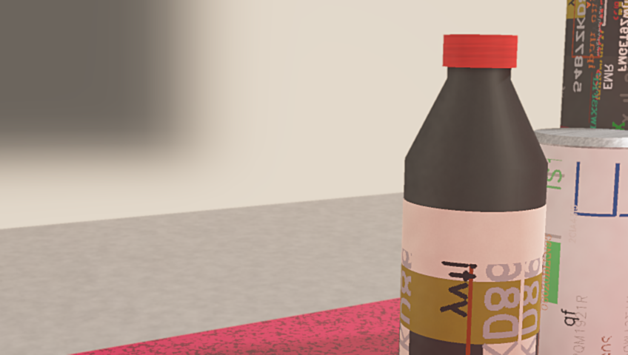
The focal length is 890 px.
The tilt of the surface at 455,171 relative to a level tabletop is 90 deg.
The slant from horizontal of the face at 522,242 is 90 deg.
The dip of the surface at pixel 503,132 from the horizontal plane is 64 deg.
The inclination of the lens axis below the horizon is 8 deg.
